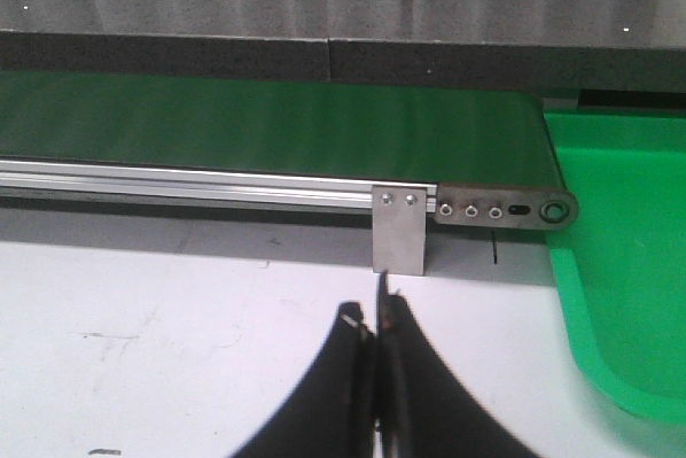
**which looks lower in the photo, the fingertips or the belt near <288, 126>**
In the photo, the fingertips appear lower than the belt near <288, 126>.

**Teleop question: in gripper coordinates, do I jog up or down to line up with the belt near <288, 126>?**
Go down.

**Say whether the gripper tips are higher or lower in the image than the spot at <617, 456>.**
The gripper tips are higher in the image.

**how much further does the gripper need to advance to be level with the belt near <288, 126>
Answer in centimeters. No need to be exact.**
29 centimeters from the fingertips.

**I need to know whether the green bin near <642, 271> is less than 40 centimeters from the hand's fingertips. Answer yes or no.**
yes

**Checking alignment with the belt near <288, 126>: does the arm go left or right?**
I'd say left.

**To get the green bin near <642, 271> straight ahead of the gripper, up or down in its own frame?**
Move the gripper down.

